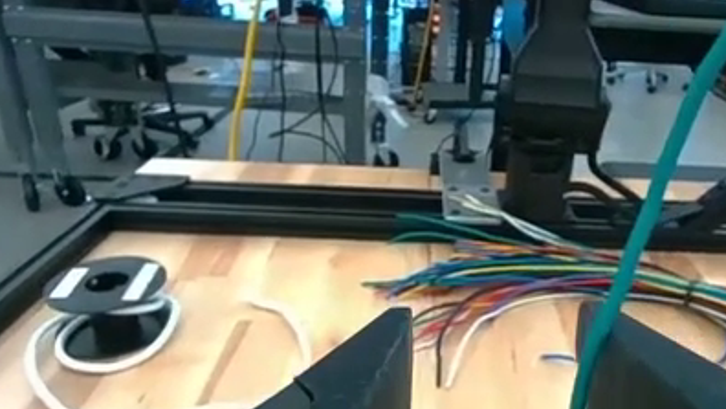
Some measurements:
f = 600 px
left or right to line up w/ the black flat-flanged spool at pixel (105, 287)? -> The black flat-flanged spool at pixel (105, 287)? left.
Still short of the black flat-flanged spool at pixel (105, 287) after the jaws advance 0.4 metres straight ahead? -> No
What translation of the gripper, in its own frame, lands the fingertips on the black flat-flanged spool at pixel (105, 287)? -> It's 0.226 metres left, 0.105 metres down and 0.239 metres forward in the gripper's frame.
